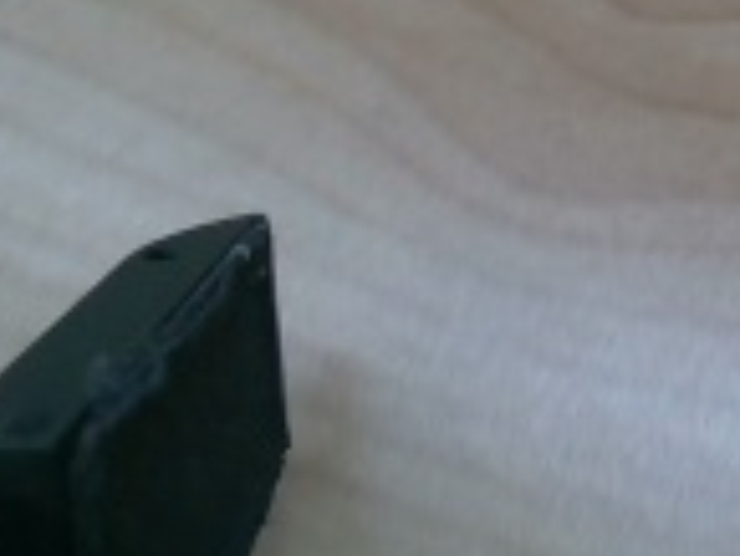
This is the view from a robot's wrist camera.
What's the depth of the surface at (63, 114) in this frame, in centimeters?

13.0

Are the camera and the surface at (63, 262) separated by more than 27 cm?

no

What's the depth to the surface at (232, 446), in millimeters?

85

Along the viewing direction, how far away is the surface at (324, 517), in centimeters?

10.8

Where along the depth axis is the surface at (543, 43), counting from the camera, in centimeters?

12.2

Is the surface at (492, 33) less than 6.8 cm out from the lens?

no

